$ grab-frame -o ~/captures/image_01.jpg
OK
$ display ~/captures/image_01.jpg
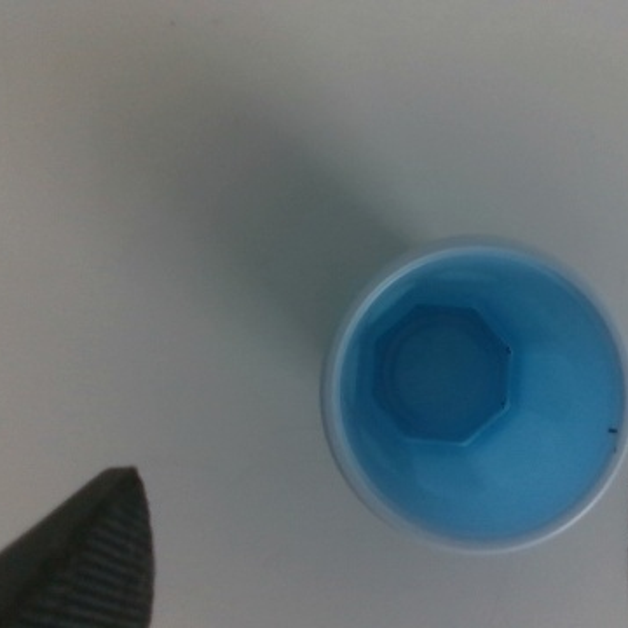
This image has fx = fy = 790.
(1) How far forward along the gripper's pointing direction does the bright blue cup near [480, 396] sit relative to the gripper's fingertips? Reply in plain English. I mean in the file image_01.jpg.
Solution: Along the gripper's pointing direction, the bright blue cup near [480, 396] lies ahead of the fingertips by 131 mm.
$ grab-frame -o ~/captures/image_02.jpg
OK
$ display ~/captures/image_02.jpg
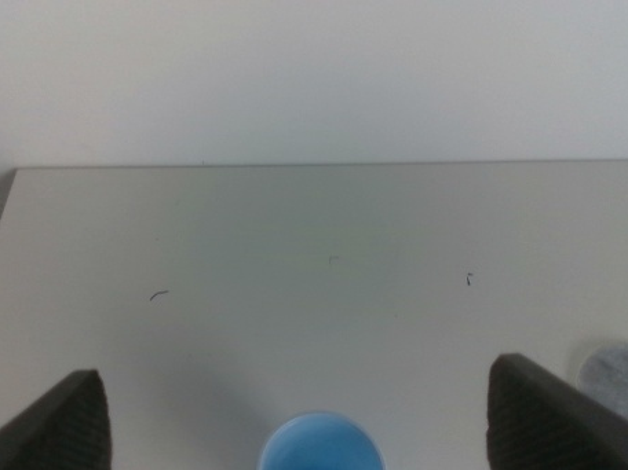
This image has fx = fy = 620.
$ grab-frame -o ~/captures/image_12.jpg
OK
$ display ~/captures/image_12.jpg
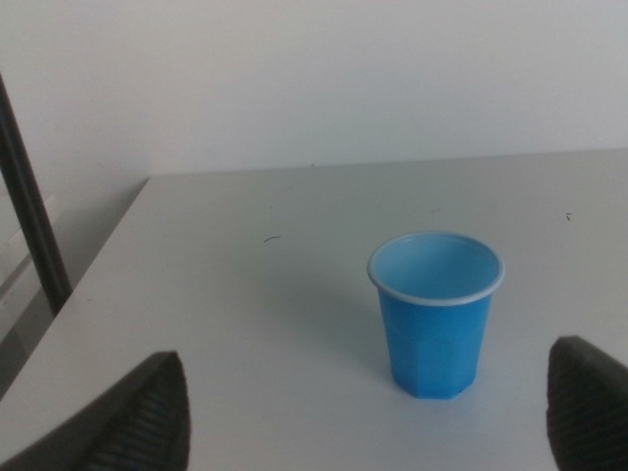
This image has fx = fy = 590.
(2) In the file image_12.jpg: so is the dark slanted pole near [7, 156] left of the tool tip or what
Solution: Yep.
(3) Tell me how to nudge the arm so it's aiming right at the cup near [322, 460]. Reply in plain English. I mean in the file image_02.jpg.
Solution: In the plane normal to the approach direction, the tool must move to align with the cup near [322, 460] by 21 mm right and 195 mm down.
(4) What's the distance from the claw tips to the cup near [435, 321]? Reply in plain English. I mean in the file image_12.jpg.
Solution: From the fingertips, the distance to the cup near [435, 321] comes to 186 mm.
